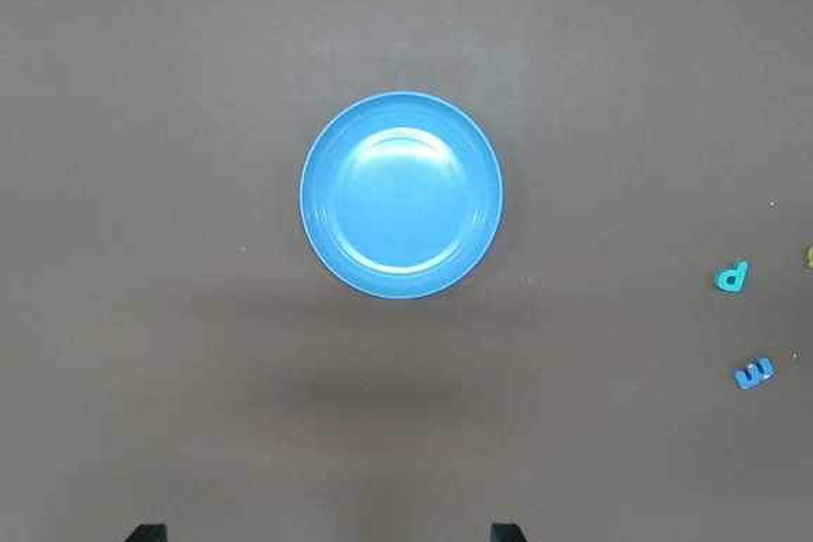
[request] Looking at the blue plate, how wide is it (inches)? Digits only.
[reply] 7.7
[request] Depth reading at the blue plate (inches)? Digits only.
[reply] 21.5
